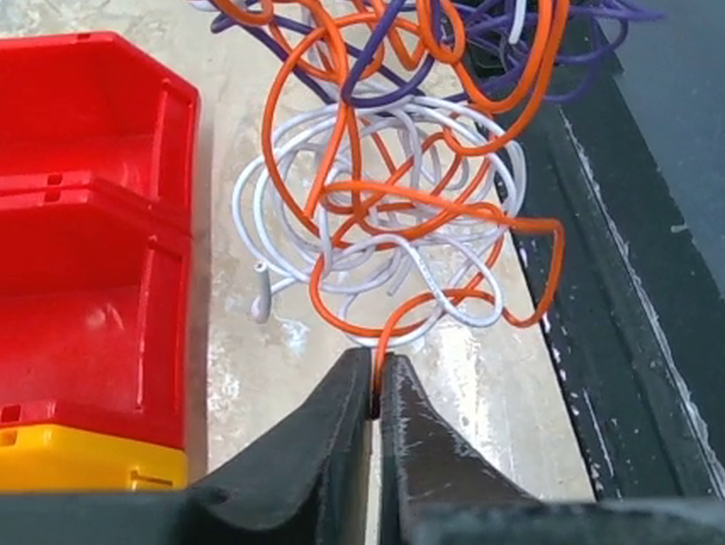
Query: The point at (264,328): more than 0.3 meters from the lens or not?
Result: Yes
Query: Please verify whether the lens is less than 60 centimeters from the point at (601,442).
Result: Yes
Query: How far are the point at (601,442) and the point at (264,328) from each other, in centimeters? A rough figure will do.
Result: 19
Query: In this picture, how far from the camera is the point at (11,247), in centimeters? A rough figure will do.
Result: 35
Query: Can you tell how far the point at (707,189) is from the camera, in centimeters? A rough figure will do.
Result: 42
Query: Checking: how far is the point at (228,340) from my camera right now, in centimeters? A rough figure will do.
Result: 38
